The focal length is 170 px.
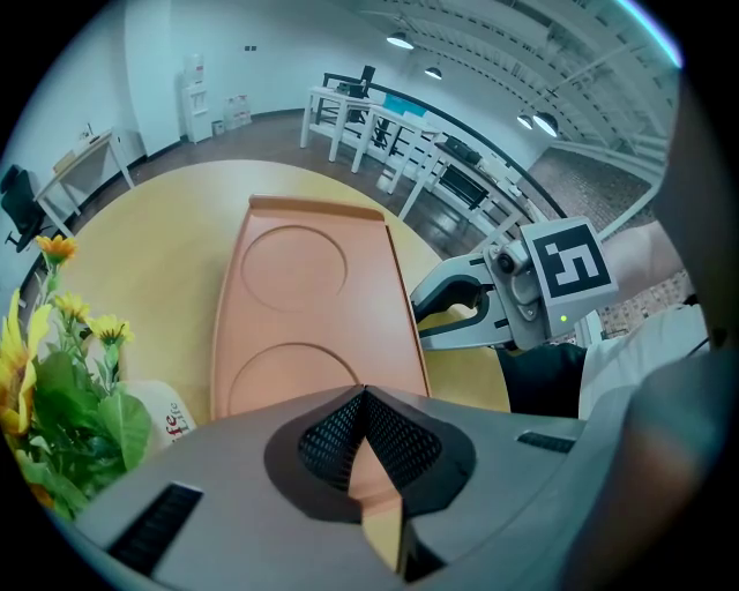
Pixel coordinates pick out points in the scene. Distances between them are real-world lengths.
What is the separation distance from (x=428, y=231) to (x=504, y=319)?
5.848 ft

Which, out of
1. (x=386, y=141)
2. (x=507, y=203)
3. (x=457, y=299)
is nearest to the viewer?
(x=457, y=299)

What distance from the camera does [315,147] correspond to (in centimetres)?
192.1

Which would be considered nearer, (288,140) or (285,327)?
(285,327)

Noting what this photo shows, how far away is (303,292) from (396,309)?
0.078 metres

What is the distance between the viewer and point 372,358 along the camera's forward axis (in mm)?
127

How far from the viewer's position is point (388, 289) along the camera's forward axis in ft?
0.497

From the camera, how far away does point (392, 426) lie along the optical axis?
2.80 inches

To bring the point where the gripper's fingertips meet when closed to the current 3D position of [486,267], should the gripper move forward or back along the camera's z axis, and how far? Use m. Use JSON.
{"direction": "forward", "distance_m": 0.043}

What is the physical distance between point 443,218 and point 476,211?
57.5 centimetres

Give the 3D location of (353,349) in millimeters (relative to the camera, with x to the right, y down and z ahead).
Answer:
(-13, 42, 126)

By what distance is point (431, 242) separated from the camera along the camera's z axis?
1.647m

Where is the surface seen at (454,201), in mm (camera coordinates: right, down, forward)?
(1109, -1229, 2053)

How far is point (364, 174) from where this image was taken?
1869 mm

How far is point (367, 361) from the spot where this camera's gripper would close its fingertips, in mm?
19

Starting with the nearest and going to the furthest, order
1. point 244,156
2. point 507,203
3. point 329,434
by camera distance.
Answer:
point 329,434, point 507,203, point 244,156

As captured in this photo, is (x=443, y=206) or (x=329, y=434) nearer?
(x=329, y=434)

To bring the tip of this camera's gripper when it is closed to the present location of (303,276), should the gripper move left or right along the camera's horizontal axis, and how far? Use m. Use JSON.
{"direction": "left", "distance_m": 0.064}

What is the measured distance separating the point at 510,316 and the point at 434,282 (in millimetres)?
80

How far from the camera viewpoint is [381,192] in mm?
1791

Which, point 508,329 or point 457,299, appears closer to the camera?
point 508,329

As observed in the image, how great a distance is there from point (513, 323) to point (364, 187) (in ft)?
6.625

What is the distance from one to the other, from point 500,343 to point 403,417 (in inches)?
5.08

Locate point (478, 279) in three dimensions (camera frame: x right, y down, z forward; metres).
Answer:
(0.104, -0.013, 0.154)

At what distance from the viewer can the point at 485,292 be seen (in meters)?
0.152

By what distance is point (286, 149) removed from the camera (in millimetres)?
1755

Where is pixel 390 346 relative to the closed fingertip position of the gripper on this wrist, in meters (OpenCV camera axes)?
(0.007, -0.011, 0.024)
